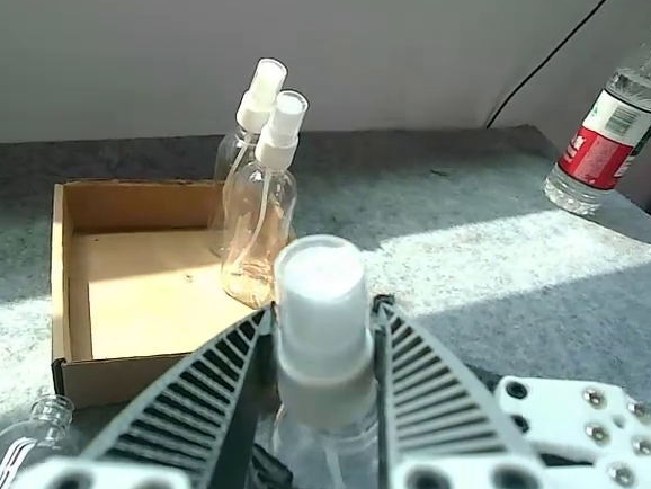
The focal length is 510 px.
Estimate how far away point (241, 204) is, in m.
0.331
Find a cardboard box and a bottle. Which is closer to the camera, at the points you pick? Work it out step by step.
Cardboard box: at (141, 300), depth ≈ 33.4 cm
Bottle: at (618, 125), depth ≈ 49.9 cm
Comparison: 33.4 < 49.9
Closer to the camera: cardboard box
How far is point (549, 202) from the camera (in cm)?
57.1
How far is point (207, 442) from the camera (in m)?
0.088
